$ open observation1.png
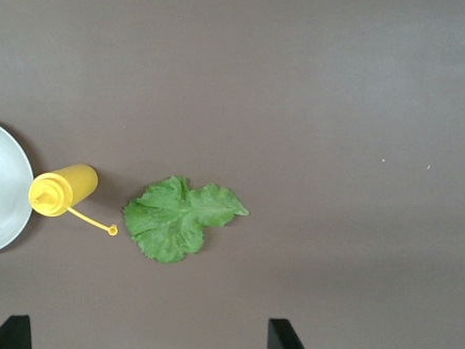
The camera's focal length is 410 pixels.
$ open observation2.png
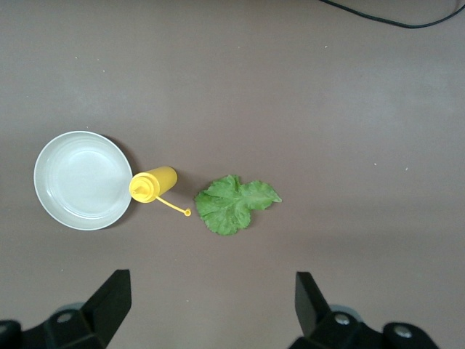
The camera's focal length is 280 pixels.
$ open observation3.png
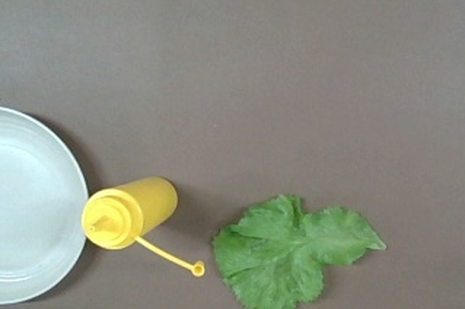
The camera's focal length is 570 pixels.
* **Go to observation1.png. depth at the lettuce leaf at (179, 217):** 55.9 cm
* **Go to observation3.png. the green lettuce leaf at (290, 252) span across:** 14.0 cm
